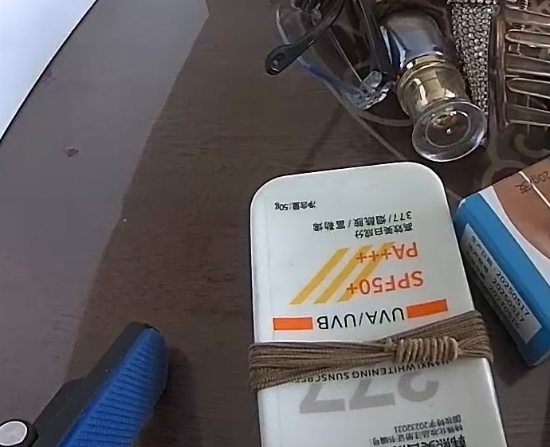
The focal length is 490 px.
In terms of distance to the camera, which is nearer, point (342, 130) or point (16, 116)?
point (342, 130)

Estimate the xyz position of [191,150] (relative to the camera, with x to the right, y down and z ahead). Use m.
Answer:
(-0.028, -0.024, 0.161)

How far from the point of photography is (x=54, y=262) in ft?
0.481

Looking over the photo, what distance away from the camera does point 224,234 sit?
0.464 feet

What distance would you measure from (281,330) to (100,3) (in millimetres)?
205

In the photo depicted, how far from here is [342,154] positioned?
0.491 ft

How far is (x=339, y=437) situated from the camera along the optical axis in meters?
0.091

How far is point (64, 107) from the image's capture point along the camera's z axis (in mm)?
185

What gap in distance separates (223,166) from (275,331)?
0.067 metres

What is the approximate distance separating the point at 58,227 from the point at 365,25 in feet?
0.394

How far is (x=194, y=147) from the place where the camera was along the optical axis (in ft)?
0.528

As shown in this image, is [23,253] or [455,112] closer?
[455,112]

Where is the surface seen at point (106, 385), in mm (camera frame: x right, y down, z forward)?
(-35, 33, 92)

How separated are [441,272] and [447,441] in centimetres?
3.8

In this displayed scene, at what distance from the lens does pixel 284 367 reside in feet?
0.327

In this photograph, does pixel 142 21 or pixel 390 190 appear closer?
pixel 390 190

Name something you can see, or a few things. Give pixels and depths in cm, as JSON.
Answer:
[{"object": "white sunscreen tube", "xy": [372, 330], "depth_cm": 10.1}, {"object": "hair-claw clip", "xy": [540, 20], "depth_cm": 11.9}, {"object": "small bottle", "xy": [436, 99], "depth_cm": 12.5}]

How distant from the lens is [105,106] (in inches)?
7.12
